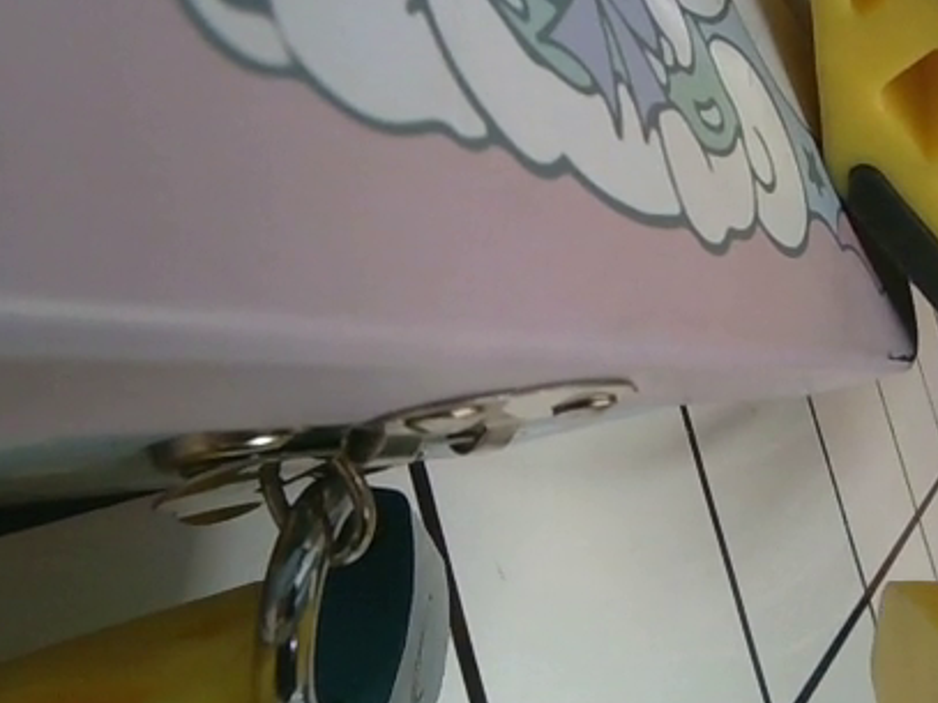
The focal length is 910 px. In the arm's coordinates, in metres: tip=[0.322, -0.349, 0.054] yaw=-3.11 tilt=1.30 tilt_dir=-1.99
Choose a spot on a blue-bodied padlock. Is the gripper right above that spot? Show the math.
Blue-bodied padlock: at (351, 618)
Spot straight below the gripper: (296, 669)
Error right in the image ≈ -0.021 m, after correcting for the viewing angle (in raw pixels, the point is right of the landing spot)
Error up in the image ≈ -0.002 m
Image right, in the arm's axes = (cos(yaw), sin(yaw)) = (cos(-3.11), sin(-3.11)) = (-1.000, -0.032)
Image up, in the arm's axes = (-sin(yaw), cos(yaw)) = (0.032, -1.000)
Move = error right × image right + error up × image up = -0.021 × (-1.000, -0.032) + (-0.002) × (0.032, -1.000) = (0.021, 0.003) m
Goal = tip + move = (0.322, -0.349) + (0.021, 0.003) = (0.343, -0.346) m
Distance to move = √(0.021² + 0.003²) = 0.021 m
Lined up (within 0.02 m)? 0.021 ≥ 0.02, so no
